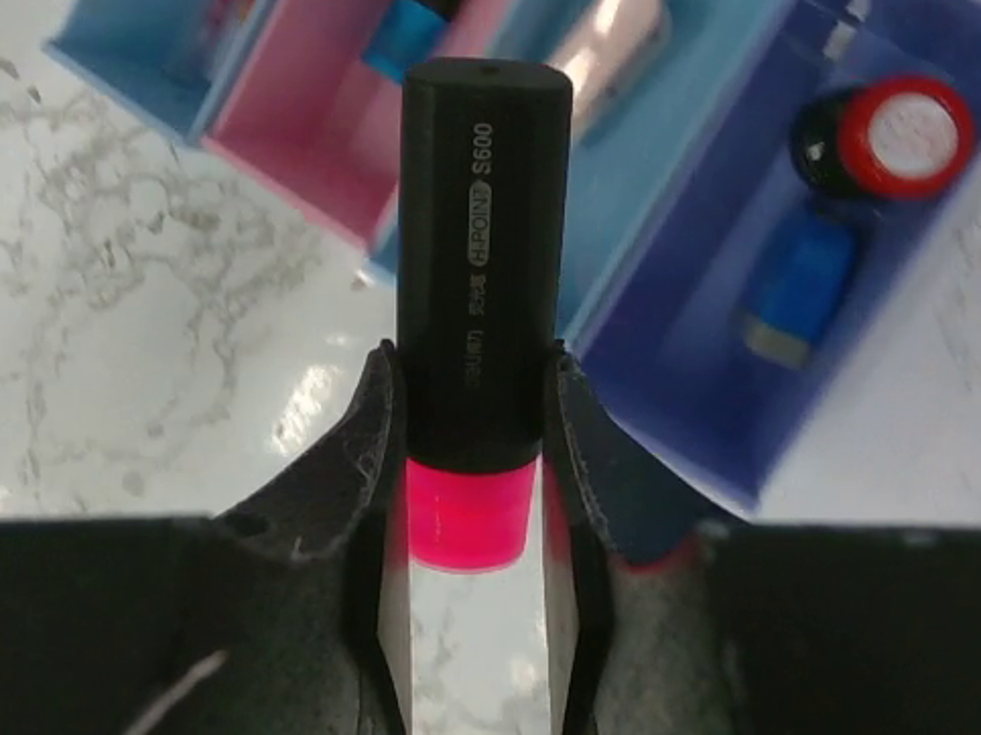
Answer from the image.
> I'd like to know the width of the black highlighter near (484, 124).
2.6 centimeters.
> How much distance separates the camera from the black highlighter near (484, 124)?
11.4 centimeters.
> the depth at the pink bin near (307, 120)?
34.1 centimeters.
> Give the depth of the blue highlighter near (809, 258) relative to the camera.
26.8 centimeters.
